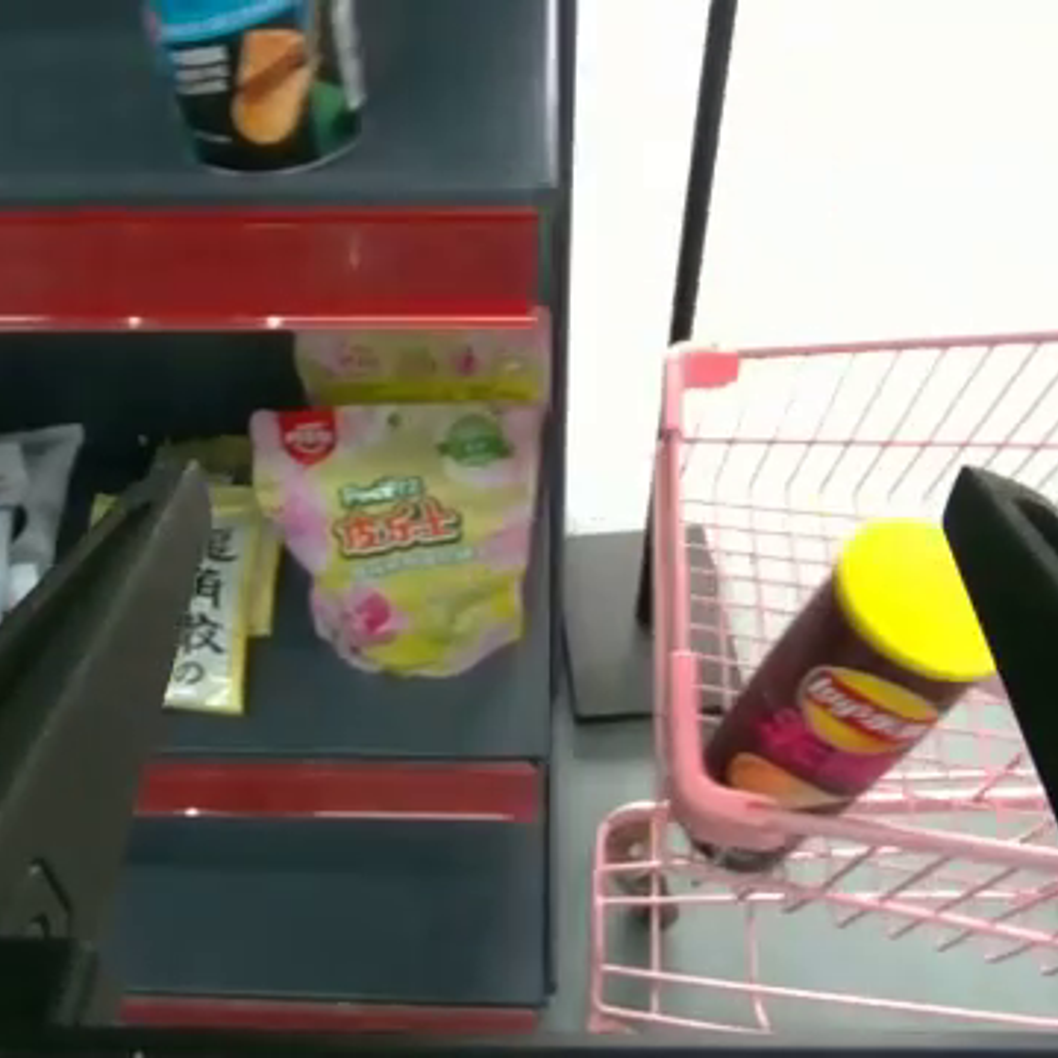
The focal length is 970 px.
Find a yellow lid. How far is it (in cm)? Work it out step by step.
Location: (897, 574)
Opposite edges: (875, 525), (935, 678)
Span in pixels = √((935 - 875)² + (678 - 525)²) = 164 px
Physical span ≈ 6.1 cm
Depth = focal length · physical span / span in pixels = 970 · 6.1 / 164 = 36.1 cm
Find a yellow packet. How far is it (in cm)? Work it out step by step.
Location: (395, 486)
Opposite edges: (286, 539), (530, 539)
Span in pixels = 530 - 286 = 244 px
Physical span ≈ 15.4 cm
Depth = focal length · physical span / span in pixels = 970 · 15.4 / 244 = 61.2 cm
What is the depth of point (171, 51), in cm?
29.6
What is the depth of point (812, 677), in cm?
37.6
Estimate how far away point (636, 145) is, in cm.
204.2
